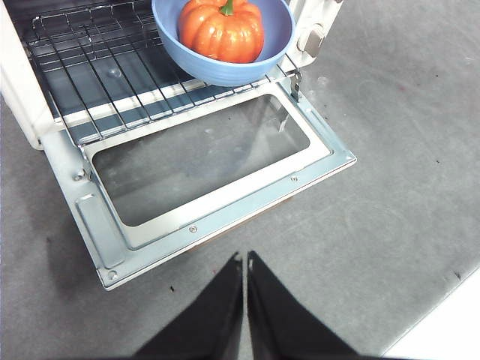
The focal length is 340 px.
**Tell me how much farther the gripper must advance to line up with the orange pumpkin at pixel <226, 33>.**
about 22.4 cm

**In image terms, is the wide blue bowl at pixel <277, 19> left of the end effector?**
no

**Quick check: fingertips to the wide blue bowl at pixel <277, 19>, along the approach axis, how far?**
about 27.4 cm

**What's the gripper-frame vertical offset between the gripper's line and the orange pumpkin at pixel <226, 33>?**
8.7 cm up

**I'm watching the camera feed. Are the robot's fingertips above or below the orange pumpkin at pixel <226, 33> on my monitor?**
below

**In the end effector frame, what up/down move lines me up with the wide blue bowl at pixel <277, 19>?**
10.3 cm up

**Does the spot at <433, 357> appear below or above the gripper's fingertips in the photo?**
below

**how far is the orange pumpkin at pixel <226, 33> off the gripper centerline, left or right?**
1.8 cm left

